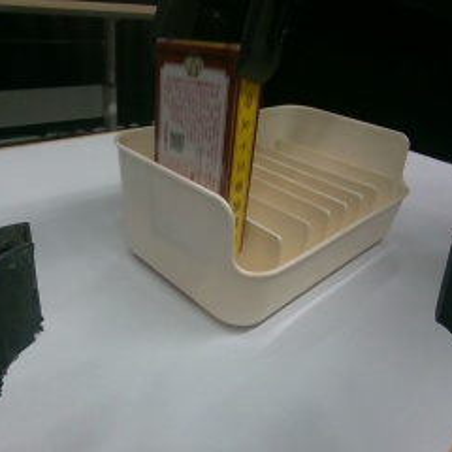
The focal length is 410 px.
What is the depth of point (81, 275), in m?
0.297
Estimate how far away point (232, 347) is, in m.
0.250
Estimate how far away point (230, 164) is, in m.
0.225
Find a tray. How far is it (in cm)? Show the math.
Position in the image: (328, 193)
Edge pixels: (126, 237), (407, 192)
Size in the image = sqrt((407 - 126)^2 + (237 - 192)^2) = 285 px
Real size: about 23.3 cm
Depth = focal length * real size / size in the image = 410 * 23.3 / 285 = 33.5 cm
